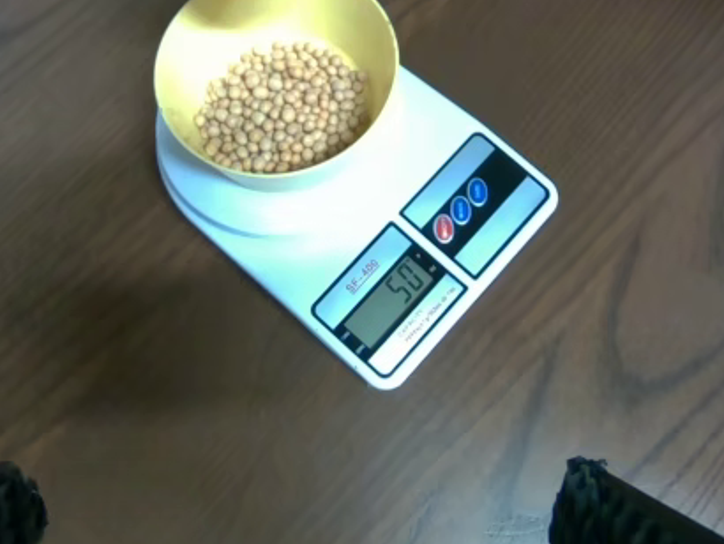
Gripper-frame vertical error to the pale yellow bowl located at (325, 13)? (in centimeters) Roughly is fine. Up 7 centimeters.
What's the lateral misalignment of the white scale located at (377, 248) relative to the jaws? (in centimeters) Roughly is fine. Right 4 centimeters.
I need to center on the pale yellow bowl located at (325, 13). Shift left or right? Right.
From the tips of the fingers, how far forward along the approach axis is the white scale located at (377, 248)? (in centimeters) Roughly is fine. 22 centimeters.
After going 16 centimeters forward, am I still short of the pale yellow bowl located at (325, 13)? Yes.
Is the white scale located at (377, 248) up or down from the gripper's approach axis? Down.
